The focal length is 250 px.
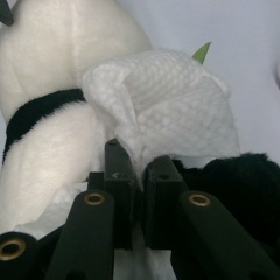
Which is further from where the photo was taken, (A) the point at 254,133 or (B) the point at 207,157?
(A) the point at 254,133

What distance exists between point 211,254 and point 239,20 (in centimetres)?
34.9

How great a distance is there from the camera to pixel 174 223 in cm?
7.6

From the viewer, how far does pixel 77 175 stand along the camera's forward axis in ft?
0.331

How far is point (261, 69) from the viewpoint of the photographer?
12.09 inches

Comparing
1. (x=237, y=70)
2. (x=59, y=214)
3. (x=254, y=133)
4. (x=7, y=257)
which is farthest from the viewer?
(x=237, y=70)

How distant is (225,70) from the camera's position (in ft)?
0.989

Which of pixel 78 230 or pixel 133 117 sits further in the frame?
pixel 133 117

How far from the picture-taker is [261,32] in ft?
1.083

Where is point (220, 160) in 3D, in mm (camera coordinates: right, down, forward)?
(29, 8, 99)

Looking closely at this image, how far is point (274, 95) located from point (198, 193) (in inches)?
10.28

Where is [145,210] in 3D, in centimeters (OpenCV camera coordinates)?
(0.1, 2.3, 8.3)

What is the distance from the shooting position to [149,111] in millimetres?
98

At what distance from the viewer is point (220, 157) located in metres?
0.101

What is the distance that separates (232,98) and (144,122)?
0.712 ft

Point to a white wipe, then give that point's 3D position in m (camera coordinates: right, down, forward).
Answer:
(168, 92), at (0.011, -0.019, 0.102)

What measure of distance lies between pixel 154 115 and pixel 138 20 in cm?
26.6

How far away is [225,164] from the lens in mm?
97
